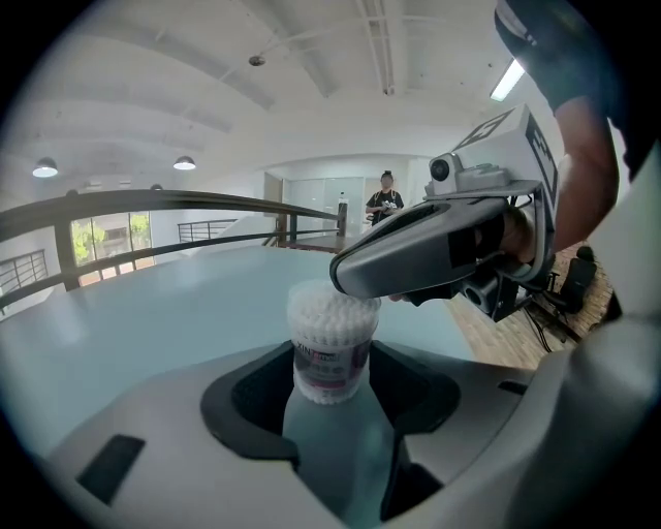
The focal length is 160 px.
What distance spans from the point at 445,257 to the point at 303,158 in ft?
10.89

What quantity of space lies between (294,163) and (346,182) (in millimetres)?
1699

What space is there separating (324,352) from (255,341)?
0.13 meters

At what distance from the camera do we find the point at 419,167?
6.836ft

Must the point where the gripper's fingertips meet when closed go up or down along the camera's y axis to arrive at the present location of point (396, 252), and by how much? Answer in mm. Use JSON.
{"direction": "up", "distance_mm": 59}

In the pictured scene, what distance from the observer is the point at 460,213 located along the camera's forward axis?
0.06 m

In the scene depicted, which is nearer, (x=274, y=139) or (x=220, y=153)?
(x=274, y=139)

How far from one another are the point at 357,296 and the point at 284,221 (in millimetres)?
3382

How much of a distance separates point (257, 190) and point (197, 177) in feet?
8.71

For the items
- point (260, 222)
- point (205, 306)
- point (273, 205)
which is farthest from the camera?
point (260, 222)

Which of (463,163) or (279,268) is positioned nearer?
(463,163)

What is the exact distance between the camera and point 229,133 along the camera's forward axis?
2.91 m

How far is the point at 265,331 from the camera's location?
182 millimetres

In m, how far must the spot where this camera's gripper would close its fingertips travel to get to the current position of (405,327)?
0.14

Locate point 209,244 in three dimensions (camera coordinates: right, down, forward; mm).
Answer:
(-604, -105, 656)

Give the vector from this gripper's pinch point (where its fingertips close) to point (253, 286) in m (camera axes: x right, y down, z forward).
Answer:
(-0.172, -0.009, 0.198)

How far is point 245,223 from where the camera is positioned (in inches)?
92.33

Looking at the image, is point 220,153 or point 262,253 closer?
point 262,253

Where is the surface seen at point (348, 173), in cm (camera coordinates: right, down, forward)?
(46.2, -244.7, 375.4)

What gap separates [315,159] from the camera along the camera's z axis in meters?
2.62

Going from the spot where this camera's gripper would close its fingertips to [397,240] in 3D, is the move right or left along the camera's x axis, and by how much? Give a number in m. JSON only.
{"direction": "right", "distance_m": 0.023}

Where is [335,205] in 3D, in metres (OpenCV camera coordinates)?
(0.118, -1.741, 4.310)

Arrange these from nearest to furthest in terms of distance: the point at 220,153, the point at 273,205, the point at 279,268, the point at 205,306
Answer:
the point at 205,306 → the point at 279,268 → the point at 273,205 → the point at 220,153

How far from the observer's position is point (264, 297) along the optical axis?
270 millimetres

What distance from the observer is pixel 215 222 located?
4096mm

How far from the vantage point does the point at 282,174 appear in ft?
13.17

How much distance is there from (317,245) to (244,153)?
3.78 meters
